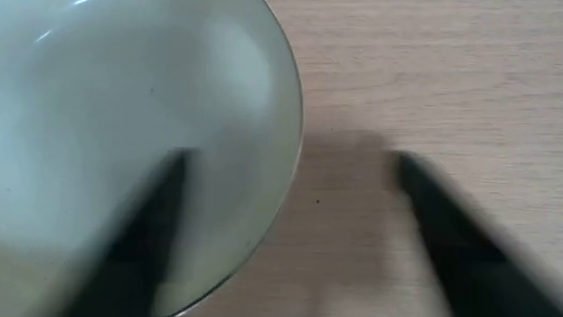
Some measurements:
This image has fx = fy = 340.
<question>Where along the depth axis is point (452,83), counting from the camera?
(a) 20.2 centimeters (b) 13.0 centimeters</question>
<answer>b</answer>
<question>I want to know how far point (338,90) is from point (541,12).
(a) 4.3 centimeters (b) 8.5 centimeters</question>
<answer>b</answer>
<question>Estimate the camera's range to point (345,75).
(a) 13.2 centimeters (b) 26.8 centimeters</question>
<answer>a</answer>
